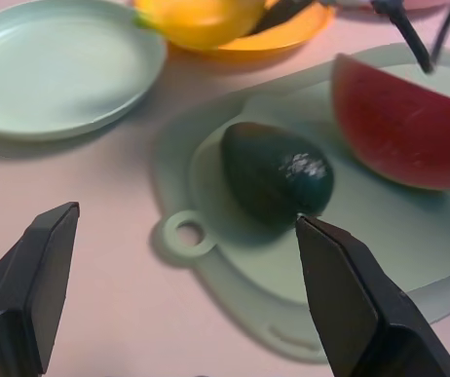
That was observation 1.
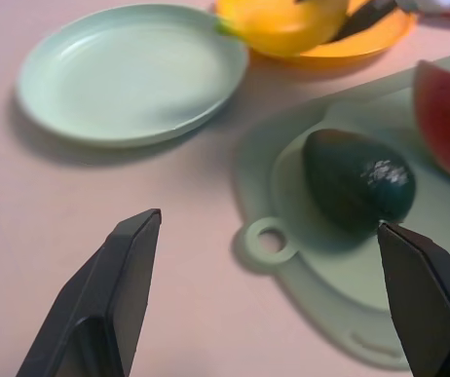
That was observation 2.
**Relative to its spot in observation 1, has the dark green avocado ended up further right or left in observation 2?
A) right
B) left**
A

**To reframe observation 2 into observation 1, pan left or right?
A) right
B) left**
A

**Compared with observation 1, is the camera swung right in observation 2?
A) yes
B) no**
B

